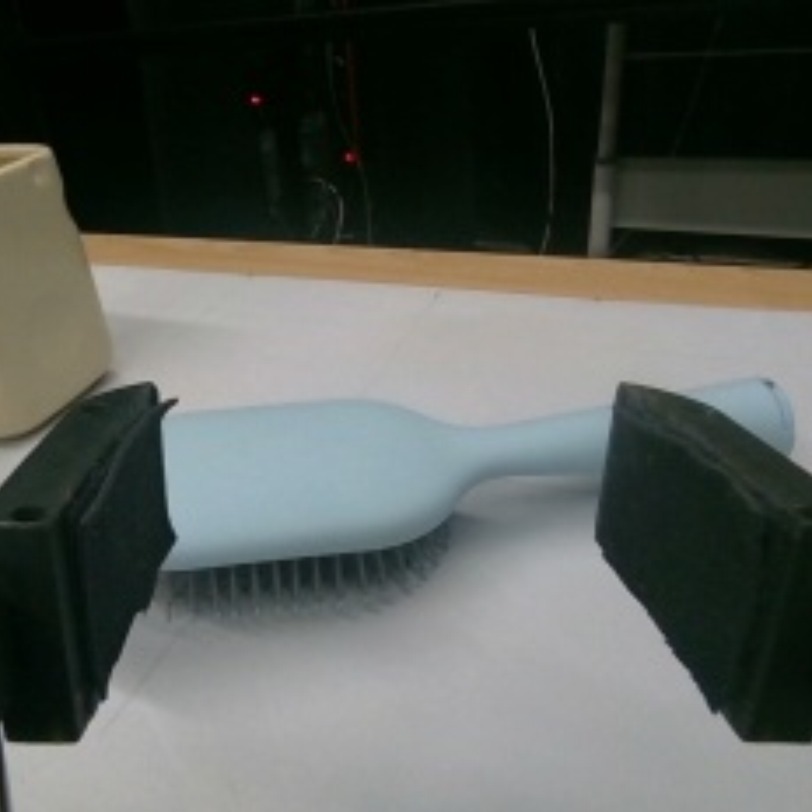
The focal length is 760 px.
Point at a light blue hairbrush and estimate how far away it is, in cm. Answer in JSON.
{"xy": [316, 488], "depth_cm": 21.3}
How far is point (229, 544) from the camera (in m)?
0.203
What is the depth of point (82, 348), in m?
0.345
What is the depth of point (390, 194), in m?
1.864
